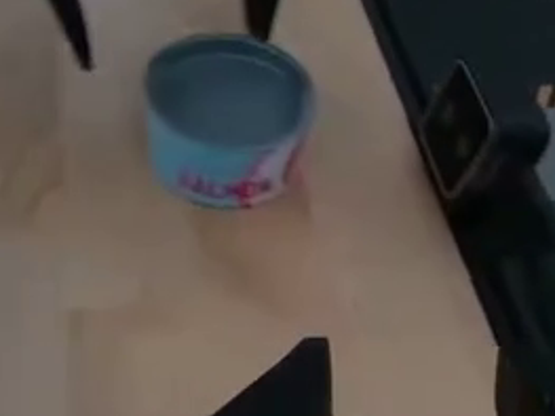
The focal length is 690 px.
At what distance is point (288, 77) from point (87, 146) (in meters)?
0.09

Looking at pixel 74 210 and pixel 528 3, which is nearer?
pixel 74 210

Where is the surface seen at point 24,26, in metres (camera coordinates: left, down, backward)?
(0.111, -0.080, -0.326)

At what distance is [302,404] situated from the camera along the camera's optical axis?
0.259 feet

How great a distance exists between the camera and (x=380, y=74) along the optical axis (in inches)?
13.47

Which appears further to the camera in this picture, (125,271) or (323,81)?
(323,81)

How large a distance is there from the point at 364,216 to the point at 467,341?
0.07m

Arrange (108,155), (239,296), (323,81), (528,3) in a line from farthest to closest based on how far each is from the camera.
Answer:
(528,3) → (323,81) → (108,155) → (239,296)

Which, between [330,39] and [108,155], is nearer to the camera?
[108,155]

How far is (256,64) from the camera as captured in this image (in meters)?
0.29

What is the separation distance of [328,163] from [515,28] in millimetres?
1885

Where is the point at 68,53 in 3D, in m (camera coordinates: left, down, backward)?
(0.090, -0.067, -0.319)

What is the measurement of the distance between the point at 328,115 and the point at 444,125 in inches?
2.39

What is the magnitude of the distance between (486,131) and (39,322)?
17.0 centimetres

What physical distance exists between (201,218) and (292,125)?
5.0 centimetres

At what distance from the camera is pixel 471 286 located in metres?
0.27

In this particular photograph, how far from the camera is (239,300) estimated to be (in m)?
0.25

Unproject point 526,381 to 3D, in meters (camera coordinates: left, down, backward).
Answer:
(-0.033, 0.023, -0.086)

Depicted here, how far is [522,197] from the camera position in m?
0.25

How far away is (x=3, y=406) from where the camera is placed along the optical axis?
8.51 inches

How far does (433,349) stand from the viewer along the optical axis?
0.811ft

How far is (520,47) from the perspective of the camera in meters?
1.93

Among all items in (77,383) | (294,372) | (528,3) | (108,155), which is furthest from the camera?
(528,3)
